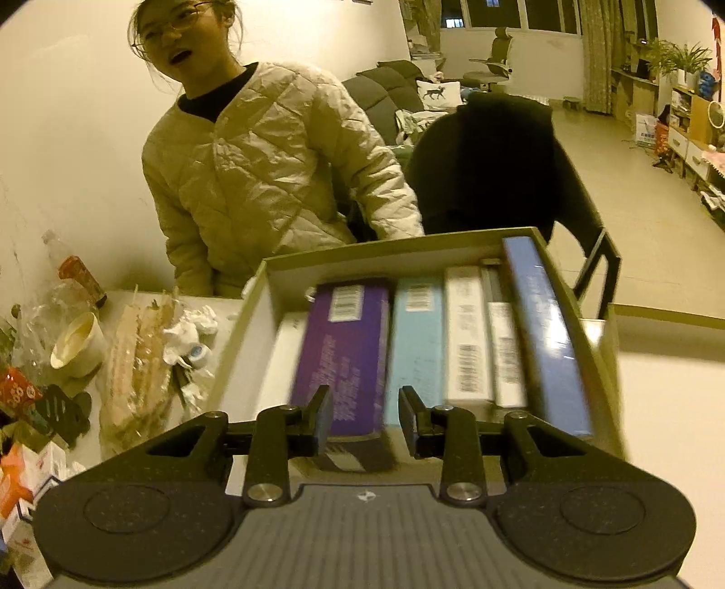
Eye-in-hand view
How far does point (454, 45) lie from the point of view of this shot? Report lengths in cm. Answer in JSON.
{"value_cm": 307.7}
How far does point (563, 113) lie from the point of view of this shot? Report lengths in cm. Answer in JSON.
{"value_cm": 303.2}
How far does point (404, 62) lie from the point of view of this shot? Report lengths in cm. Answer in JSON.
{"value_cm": 242.3}
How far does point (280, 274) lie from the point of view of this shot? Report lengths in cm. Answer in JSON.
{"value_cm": 30.8}
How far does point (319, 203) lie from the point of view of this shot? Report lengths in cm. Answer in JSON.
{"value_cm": 59.9}
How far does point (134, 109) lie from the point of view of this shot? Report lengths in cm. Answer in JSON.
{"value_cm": 62.0}
